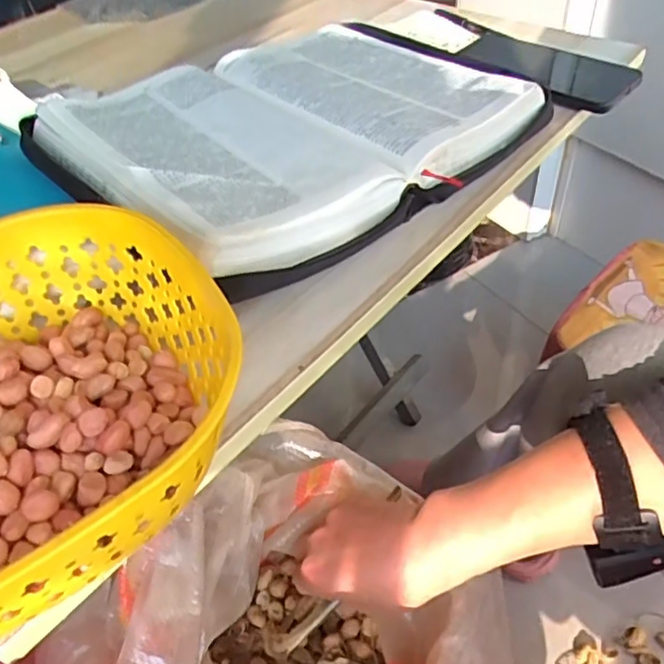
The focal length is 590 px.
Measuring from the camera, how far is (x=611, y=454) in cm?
34.5

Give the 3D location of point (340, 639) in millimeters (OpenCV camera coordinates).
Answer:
(6, 223, 428)

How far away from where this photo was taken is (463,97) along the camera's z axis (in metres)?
0.456

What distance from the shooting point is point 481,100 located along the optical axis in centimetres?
44.9

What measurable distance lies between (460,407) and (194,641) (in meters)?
1.053

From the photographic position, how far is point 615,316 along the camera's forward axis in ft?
2.358

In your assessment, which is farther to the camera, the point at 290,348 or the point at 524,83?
the point at 524,83

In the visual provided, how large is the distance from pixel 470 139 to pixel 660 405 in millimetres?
216

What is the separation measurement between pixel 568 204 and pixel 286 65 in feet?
2.336

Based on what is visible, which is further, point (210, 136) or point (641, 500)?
point (210, 136)

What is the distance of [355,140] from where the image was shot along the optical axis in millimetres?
426

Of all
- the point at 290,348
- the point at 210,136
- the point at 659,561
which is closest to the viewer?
the point at 290,348

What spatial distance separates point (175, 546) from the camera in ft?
1.152

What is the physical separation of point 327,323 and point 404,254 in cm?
7.8

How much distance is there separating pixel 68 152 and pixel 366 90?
0.762 feet

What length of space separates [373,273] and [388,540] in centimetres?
16.9

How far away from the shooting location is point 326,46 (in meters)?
0.546

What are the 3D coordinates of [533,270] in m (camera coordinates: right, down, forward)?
(0.396, -0.121, 1.160)

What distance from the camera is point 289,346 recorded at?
1.112ft

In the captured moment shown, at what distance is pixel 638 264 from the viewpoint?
758 mm

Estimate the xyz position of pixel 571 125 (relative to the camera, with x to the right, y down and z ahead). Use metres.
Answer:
(0.199, -0.172, 0.493)

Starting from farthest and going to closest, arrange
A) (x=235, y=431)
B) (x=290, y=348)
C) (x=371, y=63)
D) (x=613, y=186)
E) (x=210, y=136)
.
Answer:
(x=613, y=186)
(x=371, y=63)
(x=210, y=136)
(x=290, y=348)
(x=235, y=431)
